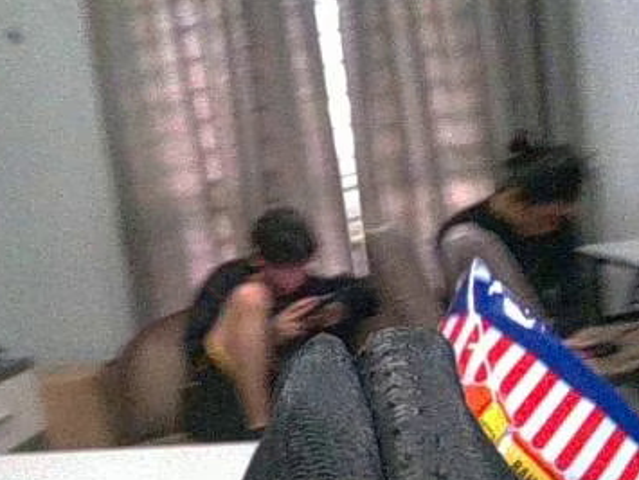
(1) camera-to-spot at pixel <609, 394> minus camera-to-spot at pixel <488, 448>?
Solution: 35 mm
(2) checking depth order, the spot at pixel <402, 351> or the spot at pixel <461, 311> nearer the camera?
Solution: the spot at pixel <402, 351>
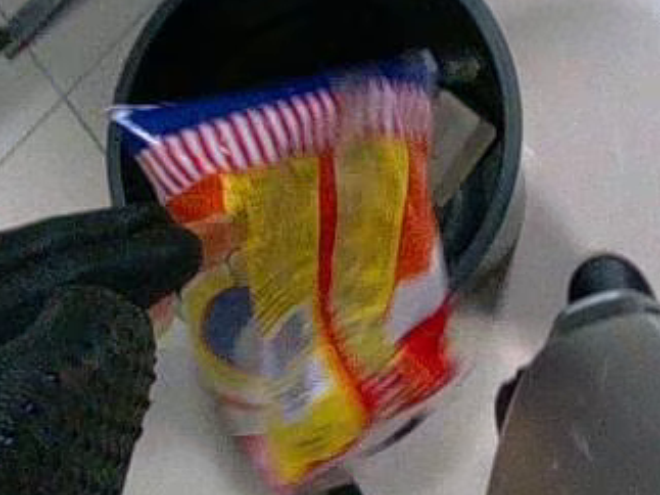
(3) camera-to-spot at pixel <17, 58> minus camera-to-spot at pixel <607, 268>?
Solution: 236 mm
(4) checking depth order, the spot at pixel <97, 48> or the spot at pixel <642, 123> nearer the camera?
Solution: the spot at pixel <642, 123>
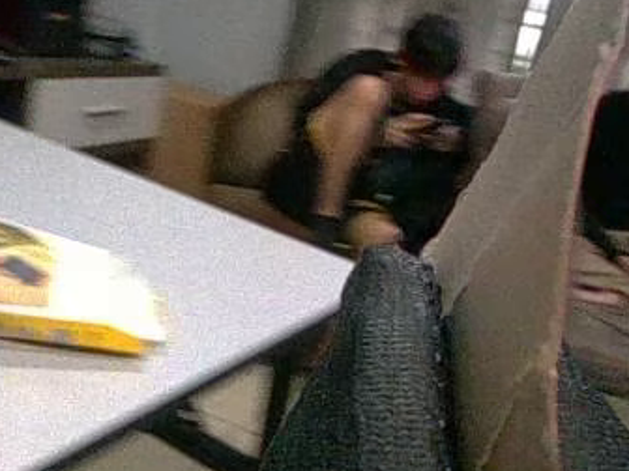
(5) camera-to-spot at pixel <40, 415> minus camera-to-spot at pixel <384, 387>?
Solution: 377 mm
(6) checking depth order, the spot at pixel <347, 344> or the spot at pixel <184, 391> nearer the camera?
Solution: the spot at pixel <347, 344>
